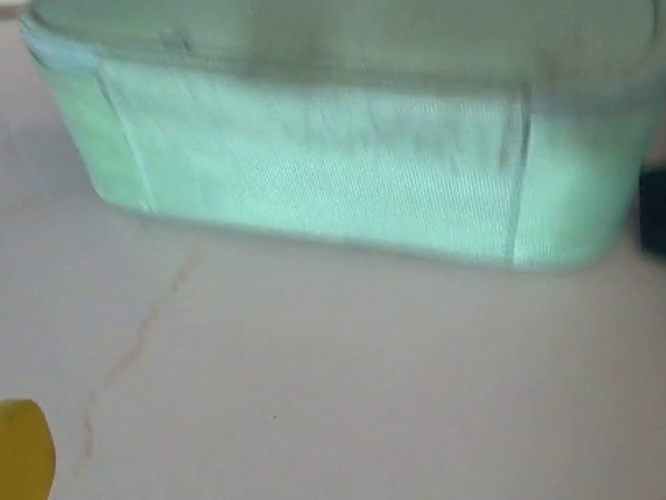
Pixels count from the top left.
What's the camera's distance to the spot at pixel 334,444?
Looks like 8.8 inches.

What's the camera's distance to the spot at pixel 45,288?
Looks like 11.0 inches.

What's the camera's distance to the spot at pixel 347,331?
Looks like 9.9 inches.

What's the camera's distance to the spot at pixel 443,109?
Looks like 8.1 inches.

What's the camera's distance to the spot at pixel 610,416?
Looks like 8.6 inches.

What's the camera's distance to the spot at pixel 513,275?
Looks like 10.2 inches.

